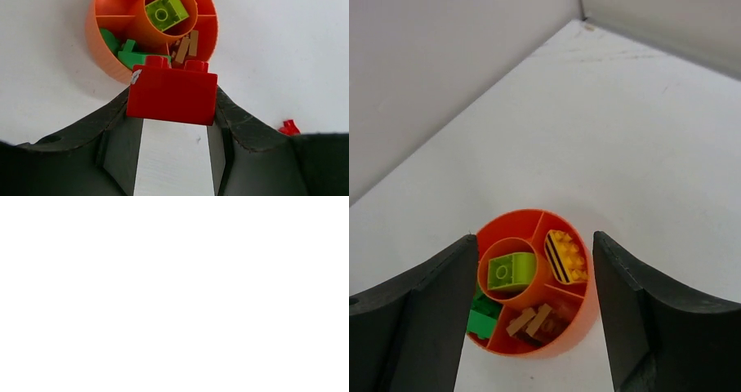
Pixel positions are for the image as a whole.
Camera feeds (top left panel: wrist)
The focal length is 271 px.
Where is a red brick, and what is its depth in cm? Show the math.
Pixel: (171, 94)
Endpoints: (130, 85), (215, 94)
Span in pixels = √((215 − 130)² + (94 − 85)²) = 85 px
Real span ≈ 3.4 cm
Depth = focal length × real span ÷ span in pixels = 271 × 3.4 ÷ 85 = 10.8 cm
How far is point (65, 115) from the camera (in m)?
0.32
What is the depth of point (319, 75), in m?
0.56
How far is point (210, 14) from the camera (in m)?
0.34
